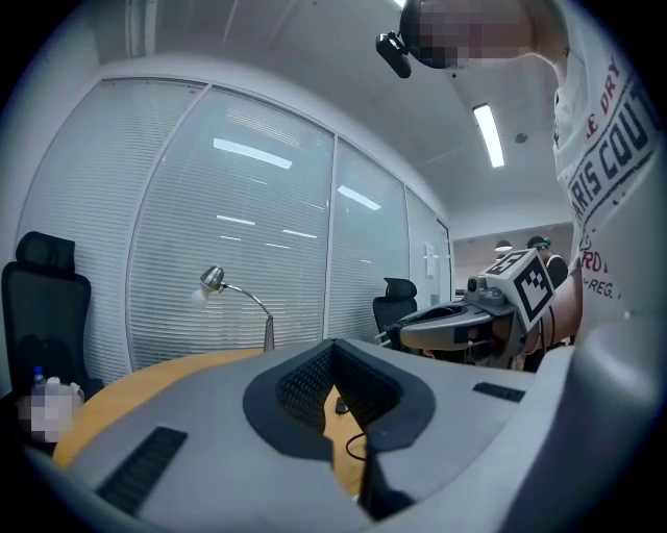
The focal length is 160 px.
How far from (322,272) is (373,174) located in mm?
1154

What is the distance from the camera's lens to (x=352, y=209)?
3.932ft

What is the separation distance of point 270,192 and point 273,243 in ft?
1.01

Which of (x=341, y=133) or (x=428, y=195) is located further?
(x=428, y=195)

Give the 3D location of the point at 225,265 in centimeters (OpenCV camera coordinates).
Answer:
(-52.1, 1.1, 68.1)

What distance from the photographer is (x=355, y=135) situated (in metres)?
1.35

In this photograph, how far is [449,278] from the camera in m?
2.79

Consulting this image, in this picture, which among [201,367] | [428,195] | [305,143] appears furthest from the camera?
[428,195]

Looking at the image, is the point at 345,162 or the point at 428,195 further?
the point at 428,195

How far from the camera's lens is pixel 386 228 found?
4.734 feet

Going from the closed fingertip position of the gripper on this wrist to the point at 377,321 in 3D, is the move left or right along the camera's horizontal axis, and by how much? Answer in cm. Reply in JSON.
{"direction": "right", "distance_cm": 28.4}

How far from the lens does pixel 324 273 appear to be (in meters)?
1.01

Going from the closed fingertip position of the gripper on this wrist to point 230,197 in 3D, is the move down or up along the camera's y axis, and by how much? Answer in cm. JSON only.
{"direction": "up", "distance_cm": 40.4}

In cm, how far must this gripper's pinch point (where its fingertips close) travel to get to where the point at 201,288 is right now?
42.1

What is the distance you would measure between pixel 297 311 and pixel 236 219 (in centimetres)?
61.1

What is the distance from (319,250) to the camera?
99.9cm

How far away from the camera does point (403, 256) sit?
1.60 m

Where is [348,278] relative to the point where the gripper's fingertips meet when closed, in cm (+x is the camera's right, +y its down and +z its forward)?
(10.8, 5.2, 100.8)

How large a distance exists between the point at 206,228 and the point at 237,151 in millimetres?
497

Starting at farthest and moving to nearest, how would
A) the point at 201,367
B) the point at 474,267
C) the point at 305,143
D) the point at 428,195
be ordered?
the point at 474,267 → the point at 428,195 → the point at 305,143 → the point at 201,367

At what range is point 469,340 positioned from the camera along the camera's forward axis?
11.6 centimetres

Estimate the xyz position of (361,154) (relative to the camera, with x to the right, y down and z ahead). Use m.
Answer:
(0.283, -1.083, 1.356)

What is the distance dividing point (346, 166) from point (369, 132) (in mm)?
840

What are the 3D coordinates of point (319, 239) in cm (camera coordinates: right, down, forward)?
(-8.4, -15.5, 100.6)

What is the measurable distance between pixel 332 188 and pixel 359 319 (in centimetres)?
100.0

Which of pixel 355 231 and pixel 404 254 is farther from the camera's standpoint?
pixel 404 254

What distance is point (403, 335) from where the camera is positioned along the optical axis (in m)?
0.16
